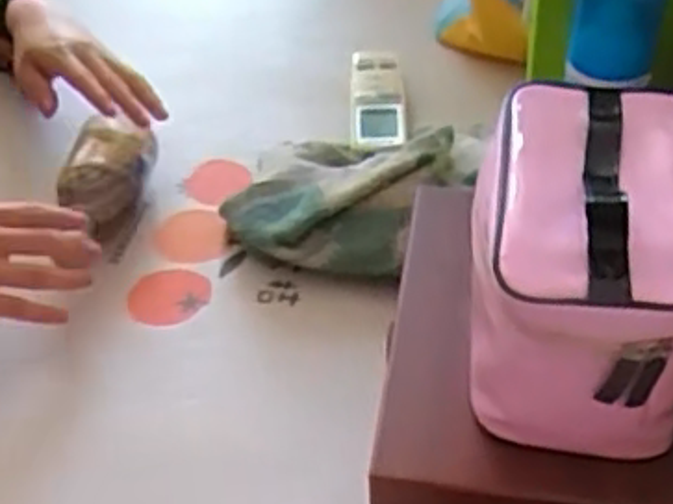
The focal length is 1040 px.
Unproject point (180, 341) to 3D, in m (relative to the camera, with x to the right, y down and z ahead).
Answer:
(-0.118, 0.068, 0.792)

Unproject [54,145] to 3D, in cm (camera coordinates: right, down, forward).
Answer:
(-25.7, -9.7, 94.8)

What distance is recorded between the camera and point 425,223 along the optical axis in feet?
2.437

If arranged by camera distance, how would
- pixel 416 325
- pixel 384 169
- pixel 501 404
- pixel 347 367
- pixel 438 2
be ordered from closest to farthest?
pixel 501 404, pixel 416 325, pixel 347 367, pixel 384 169, pixel 438 2

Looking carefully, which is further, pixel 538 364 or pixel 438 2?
pixel 438 2

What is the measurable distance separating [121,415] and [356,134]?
1.120 feet

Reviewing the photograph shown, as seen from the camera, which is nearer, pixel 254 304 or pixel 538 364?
pixel 538 364

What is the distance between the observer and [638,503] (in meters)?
0.559

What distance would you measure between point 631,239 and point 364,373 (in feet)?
0.906

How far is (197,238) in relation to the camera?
0.882 metres

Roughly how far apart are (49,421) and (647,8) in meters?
0.500

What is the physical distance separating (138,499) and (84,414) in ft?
0.275

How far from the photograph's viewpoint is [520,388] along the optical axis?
0.561 meters

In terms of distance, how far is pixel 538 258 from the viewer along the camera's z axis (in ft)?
1.733

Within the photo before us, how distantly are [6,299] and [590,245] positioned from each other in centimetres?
43.2

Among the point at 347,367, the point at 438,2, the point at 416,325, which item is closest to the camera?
the point at 416,325

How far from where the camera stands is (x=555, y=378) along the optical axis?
1.762ft

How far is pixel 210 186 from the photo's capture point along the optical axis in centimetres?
95.0

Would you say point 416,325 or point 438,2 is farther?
point 438,2

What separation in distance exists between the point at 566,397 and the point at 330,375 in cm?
25.1

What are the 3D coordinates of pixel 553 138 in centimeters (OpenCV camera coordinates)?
(12.6, -6.6, 61.1)

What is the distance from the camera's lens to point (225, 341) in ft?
2.607

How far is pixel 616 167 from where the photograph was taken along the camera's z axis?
0.574 metres
